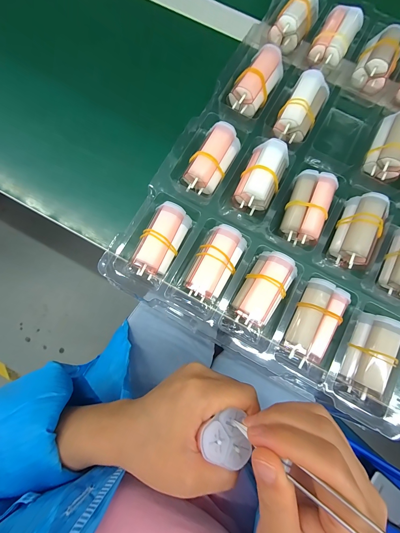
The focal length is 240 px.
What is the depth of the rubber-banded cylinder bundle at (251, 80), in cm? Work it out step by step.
Edges: (278, 48), (237, 111)
Real size: about 7.9 cm
Apparent size = sqrt((278 - 237)^2 + (111 - 48)^2) = 75 px
Distance = focal length * real size / apparent size = 240 * 7.9 / 75 = 25.3 cm
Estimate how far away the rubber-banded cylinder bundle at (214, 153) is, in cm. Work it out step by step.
Edges: (231, 125), (186, 191)
Real size: about 7.7 cm
Apparent size = sqrt((231 - 186)^2 + (191 - 125)^2) = 80 px
Distance = focal length * real size / apparent size = 240 * 7.7 / 80 = 23.1 cm
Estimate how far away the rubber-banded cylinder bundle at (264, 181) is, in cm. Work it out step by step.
Edges: (286, 144), (250, 215)
Real size: about 7.7 cm
Apparent size = sqrt((286 - 250)^2 + (215 - 144)^2) = 80 px
Distance = focal length * real size / apparent size = 240 * 7.7 / 80 = 23.1 cm
